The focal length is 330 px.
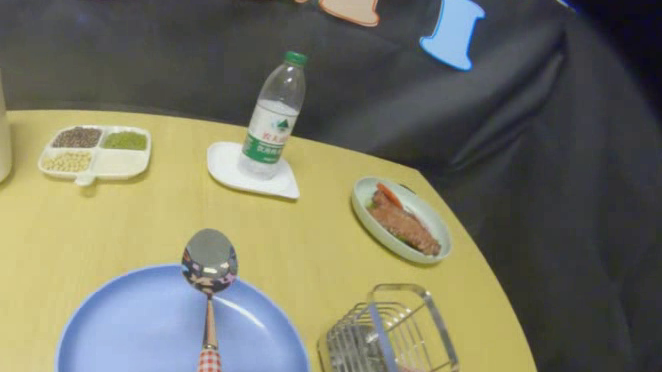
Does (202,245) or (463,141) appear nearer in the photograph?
(202,245)

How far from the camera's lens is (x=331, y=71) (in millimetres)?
783

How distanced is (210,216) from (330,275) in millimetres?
183

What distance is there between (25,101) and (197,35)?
450 mm

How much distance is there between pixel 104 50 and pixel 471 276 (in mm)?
937

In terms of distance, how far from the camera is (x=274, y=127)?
1.588 ft

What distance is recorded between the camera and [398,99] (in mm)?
884

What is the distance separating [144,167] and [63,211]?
0.14 metres

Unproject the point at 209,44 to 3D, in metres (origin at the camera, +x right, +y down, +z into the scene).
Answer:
(-0.227, -0.380, 0.644)

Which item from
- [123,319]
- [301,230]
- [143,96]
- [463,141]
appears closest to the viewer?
[123,319]

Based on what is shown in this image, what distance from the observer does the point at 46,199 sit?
0.993 feet

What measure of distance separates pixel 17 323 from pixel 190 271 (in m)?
0.19

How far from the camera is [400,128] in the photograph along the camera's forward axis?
0.94 metres

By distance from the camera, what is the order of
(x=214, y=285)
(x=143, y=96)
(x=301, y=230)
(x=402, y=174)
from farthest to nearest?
(x=402, y=174)
(x=143, y=96)
(x=301, y=230)
(x=214, y=285)

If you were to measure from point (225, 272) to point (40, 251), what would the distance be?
23.5 centimetres

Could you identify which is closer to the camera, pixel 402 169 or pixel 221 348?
pixel 221 348

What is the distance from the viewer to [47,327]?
17.9cm

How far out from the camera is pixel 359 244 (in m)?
0.51

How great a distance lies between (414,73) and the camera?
0.85 metres

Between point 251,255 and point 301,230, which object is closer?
point 251,255

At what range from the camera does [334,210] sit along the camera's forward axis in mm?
564

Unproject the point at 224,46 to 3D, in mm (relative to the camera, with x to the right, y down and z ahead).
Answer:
(-198, -374, 659)

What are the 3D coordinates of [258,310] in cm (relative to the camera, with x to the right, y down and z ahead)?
(-6.6, 13.7, 28.8)
